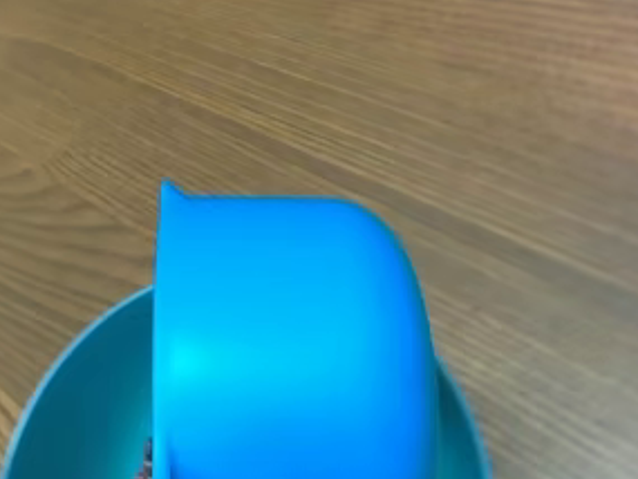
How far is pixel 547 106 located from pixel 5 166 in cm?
33.6

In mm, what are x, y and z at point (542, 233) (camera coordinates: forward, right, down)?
(362, 100, -2)

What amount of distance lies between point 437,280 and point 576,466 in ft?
0.329

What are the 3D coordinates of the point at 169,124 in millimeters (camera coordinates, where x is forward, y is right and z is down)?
(456, -95, -73)

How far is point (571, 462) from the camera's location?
30.9 cm

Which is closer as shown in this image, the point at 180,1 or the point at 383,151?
the point at 383,151

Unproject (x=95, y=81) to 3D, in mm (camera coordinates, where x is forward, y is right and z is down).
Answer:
(495, -156, -111)

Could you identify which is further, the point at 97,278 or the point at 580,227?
the point at 97,278

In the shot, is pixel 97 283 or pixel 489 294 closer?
pixel 489 294

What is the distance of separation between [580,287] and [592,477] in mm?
83

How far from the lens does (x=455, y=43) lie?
43.2 centimetres

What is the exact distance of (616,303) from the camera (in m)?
0.338

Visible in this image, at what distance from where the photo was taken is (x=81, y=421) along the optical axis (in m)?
0.278

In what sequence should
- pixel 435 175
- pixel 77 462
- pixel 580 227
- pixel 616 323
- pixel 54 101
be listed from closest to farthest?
1. pixel 77 462
2. pixel 616 323
3. pixel 580 227
4. pixel 435 175
5. pixel 54 101

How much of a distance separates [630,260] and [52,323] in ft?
0.960

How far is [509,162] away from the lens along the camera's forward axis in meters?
0.385

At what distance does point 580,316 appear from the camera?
338 millimetres

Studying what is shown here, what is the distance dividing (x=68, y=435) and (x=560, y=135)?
273 millimetres

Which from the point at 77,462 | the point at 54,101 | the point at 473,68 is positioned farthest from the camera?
the point at 54,101

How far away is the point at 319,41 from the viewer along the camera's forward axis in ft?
1.505

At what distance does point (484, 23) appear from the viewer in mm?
434

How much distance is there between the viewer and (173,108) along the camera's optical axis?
0.462 meters

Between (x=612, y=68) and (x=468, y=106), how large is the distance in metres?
0.067
